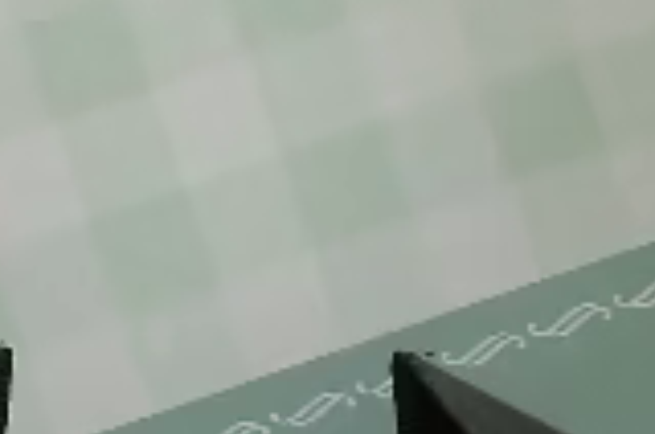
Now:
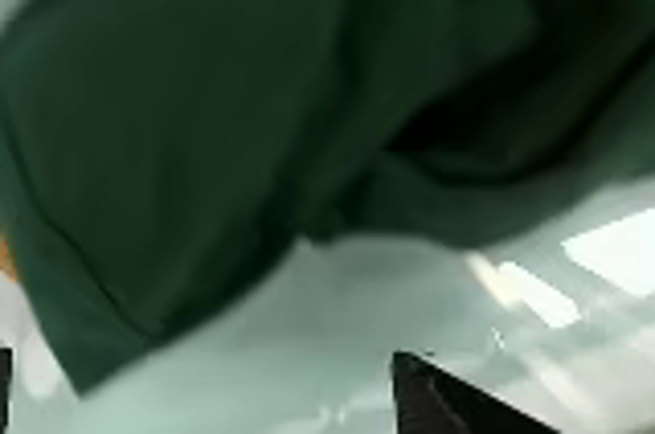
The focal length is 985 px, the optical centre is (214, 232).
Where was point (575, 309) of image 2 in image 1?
out of view
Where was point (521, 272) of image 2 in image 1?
out of view
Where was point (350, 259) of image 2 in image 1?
out of view
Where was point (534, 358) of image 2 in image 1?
out of view
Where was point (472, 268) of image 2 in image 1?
out of view
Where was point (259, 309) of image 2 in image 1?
out of view
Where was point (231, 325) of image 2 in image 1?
out of view
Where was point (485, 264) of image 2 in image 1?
out of view
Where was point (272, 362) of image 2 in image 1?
out of view
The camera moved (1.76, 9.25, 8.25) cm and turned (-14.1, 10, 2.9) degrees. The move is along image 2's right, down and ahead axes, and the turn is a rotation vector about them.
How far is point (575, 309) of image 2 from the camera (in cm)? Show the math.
In image 1: out of view, so can't triangulate
Estimated depth ≈ 38.7 cm
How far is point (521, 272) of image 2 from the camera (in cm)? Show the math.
In image 1: out of view, so can't triangulate
Estimated depth ≈ 37.7 cm
